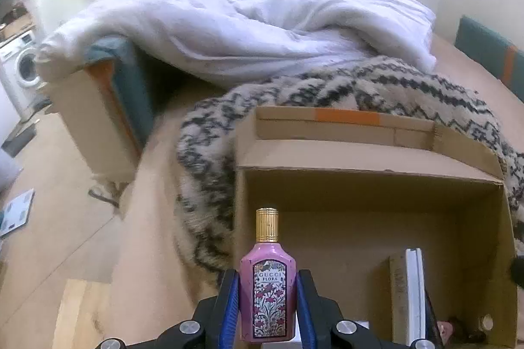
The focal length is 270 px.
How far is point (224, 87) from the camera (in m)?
0.529
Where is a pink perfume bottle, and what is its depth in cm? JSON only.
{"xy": [266, 271], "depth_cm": 10.8}
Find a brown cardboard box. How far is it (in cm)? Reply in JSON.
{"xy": [361, 187], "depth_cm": 23.8}
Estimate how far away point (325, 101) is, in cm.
38.4
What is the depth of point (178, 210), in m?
0.327
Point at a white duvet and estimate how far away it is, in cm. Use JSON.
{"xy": [230, 26], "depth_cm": 40.8}
